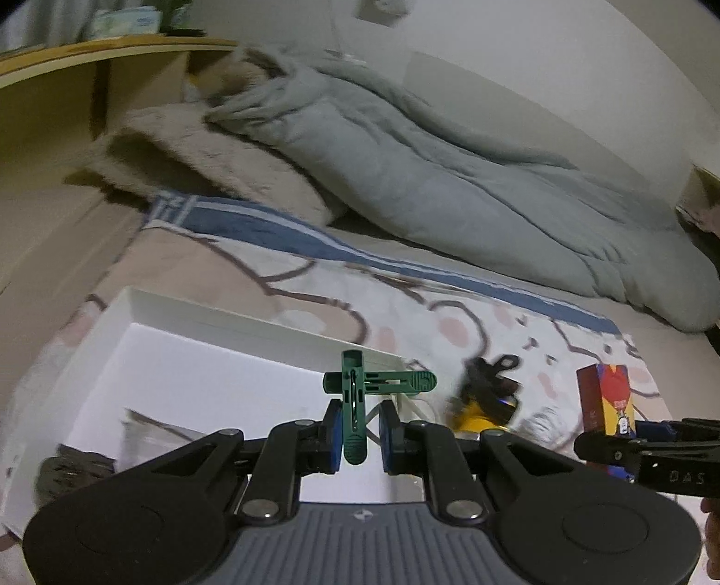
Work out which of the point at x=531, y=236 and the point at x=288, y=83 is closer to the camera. The point at x=288, y=83
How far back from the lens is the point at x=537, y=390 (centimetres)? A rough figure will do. Around 43 cm
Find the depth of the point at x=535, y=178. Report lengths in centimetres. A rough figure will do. Around 87 cm
